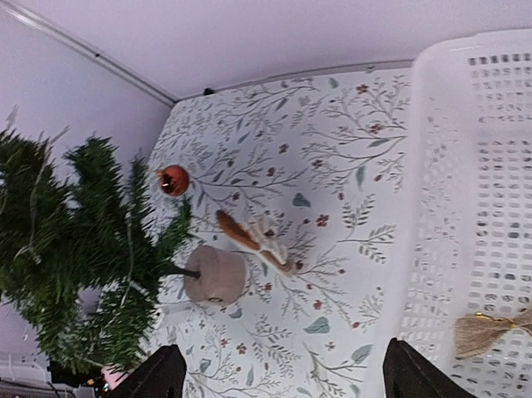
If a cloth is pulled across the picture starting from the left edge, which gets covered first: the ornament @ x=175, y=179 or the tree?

the tree

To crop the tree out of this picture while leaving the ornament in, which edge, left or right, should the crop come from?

left

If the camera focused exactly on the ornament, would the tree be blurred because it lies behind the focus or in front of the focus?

in front of the focus

